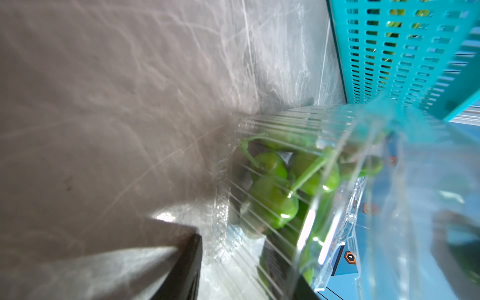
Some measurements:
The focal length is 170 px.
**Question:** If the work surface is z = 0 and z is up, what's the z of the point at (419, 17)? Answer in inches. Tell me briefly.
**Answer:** It's 2.3 in up.

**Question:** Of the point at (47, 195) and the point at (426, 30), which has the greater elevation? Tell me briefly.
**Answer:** The point at (426, 30) is higher.

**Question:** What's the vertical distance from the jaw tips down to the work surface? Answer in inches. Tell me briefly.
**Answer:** The tips are 0.6 in up.

